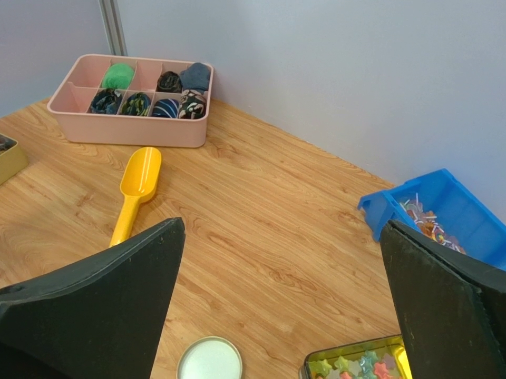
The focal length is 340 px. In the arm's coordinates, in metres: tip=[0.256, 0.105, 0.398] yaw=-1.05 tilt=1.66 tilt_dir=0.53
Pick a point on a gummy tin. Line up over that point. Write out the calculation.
Gummy tin: at (349, 348)
Spot straight below the gripper: below the image
Error right in the image ~ 0.145 m
Error up in the image ~ 0.078 m
Image right, in the arm's axes = (cos(yaw), sin(yaw)) = (cos(-1.05), sin(-1.05)) = (0.498, -0.867)
Image up, in the arm's axes = (-sin(yaw), cos(yaw)) = (0.867, 0.498)
Move = error right * image right + error up * image up = 0.145 * (0.498, -0.867) + 0.078 * (0.867, 0.498) = (0.140, -0.087) m
Target = tip + move = (0.256, 0.105) + (0.140, -0.087) = (0.396, 0.018) m
Distance to move = sqrt(0.140**2 + (-0.087)**2) = 0.165 m
Lined up already (within 0.02 m)? 0.165 >= 0.02, so no
